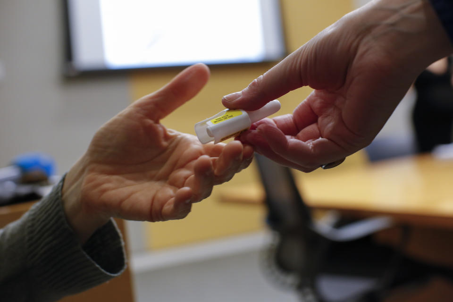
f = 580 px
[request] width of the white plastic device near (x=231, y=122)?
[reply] 0.021 m
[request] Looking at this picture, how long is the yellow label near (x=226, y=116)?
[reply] 0.024 m
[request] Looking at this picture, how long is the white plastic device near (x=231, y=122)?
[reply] 0.068 m
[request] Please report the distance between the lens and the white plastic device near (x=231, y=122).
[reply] 0.440 m
